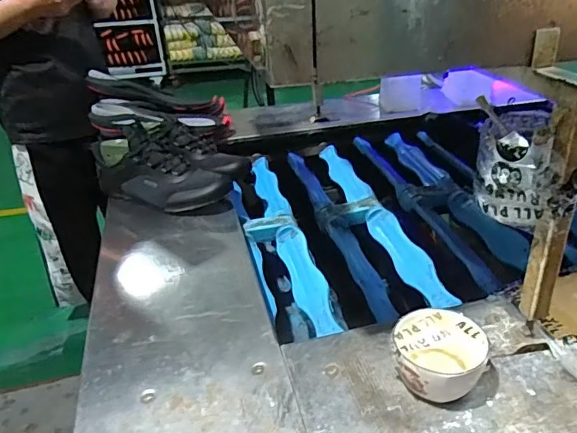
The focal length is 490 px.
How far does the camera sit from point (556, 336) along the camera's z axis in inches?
23.71

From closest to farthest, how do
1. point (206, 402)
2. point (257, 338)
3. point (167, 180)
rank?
point (206, 402) → point (257, 338) → point (167, 180)

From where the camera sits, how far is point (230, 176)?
1.001 m

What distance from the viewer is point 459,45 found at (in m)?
0.475

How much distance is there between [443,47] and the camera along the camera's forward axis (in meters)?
0.470

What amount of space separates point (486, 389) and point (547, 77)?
0.347 m

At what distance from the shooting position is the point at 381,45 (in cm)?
45.5

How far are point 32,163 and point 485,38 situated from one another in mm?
1341

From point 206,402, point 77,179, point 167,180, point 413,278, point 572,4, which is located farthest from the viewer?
point 77,179

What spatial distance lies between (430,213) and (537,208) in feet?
1.623

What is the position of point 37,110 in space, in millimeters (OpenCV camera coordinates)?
(-669, -283, 1405)

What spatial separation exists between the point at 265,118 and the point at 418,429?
45.48 inches

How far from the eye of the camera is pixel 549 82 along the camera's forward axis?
1.566 feet

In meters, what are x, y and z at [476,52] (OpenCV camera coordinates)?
(0.190, -0.164, 0.485)

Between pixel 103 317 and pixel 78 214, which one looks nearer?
pixel 103 317

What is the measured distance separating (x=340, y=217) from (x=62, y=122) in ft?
2.872

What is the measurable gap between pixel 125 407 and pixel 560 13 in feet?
2.062

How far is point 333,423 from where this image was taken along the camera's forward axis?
520mm

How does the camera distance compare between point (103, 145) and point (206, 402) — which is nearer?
point (206, 402)

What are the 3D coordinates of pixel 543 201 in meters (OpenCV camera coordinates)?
(0.271, -0.016, 0.500)

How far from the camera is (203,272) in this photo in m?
0.802

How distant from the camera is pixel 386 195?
53.04 inches

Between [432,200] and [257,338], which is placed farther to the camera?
[432,200]
